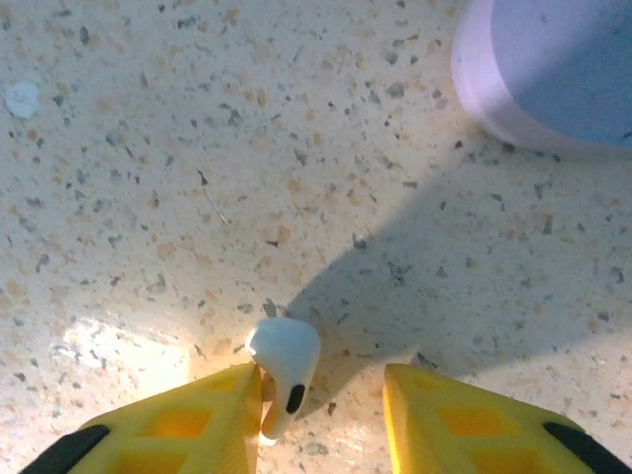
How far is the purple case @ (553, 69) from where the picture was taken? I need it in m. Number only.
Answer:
0.062
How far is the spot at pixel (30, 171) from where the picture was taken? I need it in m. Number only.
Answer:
0.087
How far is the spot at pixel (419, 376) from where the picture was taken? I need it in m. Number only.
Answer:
0.082
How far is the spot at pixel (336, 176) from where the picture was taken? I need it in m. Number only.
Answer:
0.089
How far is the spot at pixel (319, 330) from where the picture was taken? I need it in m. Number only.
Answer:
0.093
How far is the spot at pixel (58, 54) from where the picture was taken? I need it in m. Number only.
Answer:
0.084
